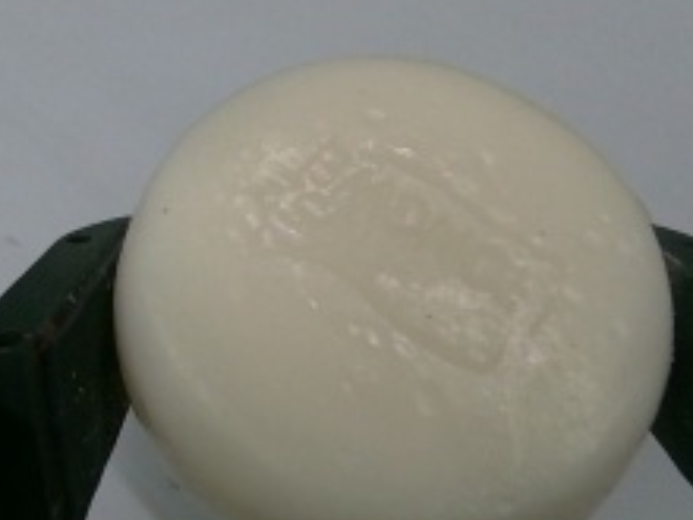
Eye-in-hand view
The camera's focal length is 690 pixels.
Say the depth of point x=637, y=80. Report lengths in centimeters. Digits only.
24.2
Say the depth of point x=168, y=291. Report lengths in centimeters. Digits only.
7.4
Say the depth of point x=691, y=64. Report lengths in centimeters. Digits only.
24.8
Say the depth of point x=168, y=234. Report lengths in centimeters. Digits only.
7.6
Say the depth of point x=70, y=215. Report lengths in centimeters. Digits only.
20.1
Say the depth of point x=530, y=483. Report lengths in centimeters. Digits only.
6.7
